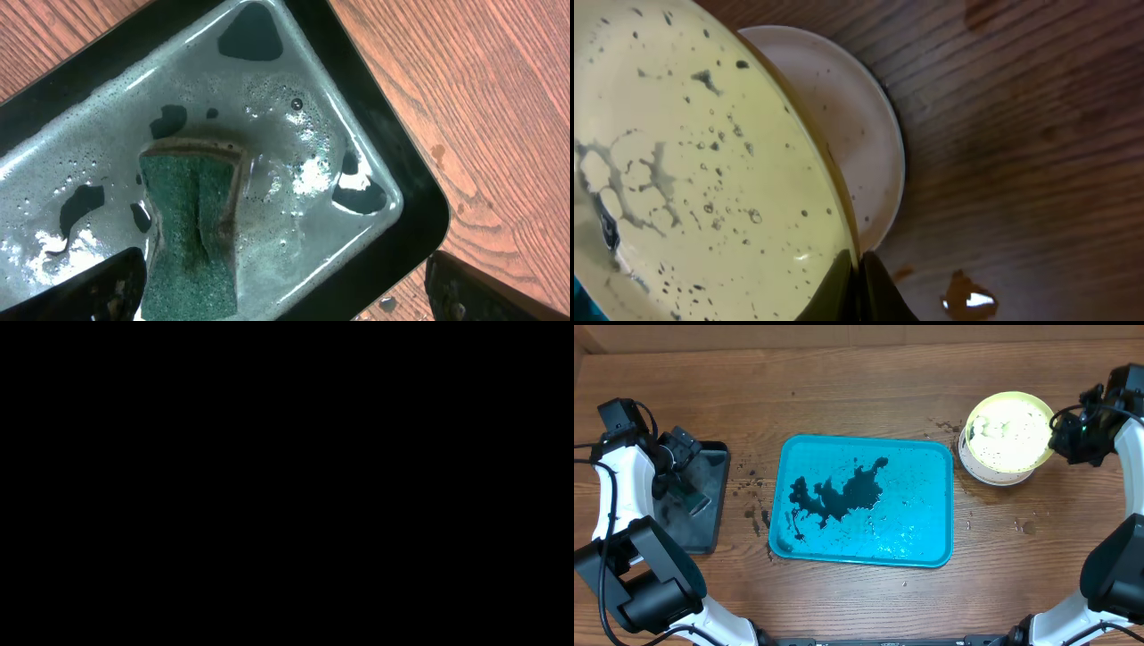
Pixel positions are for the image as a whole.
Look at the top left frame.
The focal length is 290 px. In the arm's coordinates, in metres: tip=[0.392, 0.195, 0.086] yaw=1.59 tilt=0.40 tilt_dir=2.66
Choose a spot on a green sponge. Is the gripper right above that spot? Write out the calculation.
Green sponge: at (192, 227)
Spot straight below the gripper: (256, 202)
Error right in the image: about -0.034 m
Error up in the image: about -0.004 m
Image right, in the arm's axes = (cos(yaw), sin(yaw)) = (cos(1.59), sin(1.59)) = (-0.019, 1.000)
Image up, in the arm's axes = (-sin(yaw), cos(yaw)) = (-1.000, -0.019)
Move = error right * image right + error up * image up = -0.034 * (-0.019, 1.000) + (-0.004) * (-1.000, -0.019) = (0.005, -0.034) m
New position = tip + move = (0.392, 0.195) + (0.005, -0.034) = (0.397, 0.161) m
Distance to move = sqrt(0.005^2 + (-0.034)^2) = 0.034 m
Lined up (within 0.02 m)? 0.034 >= 0.02, so no
